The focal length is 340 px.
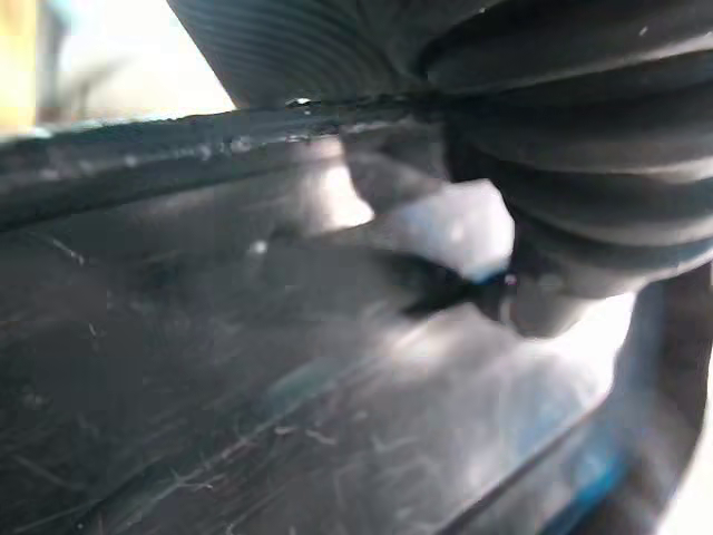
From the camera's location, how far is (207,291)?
0.241 ft

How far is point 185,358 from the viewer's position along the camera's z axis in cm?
7.3

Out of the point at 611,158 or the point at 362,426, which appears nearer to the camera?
the point at 611,158

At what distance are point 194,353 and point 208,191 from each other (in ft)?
0.116

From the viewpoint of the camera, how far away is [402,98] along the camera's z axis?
0.248 feet

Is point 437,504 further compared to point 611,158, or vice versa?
point 437,504

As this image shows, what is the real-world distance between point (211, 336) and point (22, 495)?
44 mm

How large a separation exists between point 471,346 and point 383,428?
39 millimetres

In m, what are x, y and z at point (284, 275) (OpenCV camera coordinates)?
(-0.020, -0.001, 0.082)

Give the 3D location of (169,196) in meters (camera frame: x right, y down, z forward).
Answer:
(-0.039, -0.016, 0.066)

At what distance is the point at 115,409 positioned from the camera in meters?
0.068

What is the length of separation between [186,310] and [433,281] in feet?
0.221

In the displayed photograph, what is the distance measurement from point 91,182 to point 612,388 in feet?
0.612

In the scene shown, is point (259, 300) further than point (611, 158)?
Yes

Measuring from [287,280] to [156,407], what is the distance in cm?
3.9

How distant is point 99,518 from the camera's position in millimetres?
68

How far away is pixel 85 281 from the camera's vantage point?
0.062 m

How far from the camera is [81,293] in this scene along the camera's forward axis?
62 millimetres

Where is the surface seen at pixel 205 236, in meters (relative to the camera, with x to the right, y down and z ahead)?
(-0.034, -0.009, 0.071)

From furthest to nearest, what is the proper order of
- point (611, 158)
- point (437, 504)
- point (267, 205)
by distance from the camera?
point (437, 504)
point (267, 205)
point (611, 158)

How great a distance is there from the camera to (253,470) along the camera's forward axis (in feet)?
0.274

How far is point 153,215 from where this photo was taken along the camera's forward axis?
0.065m

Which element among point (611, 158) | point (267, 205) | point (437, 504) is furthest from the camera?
point (437, 504)
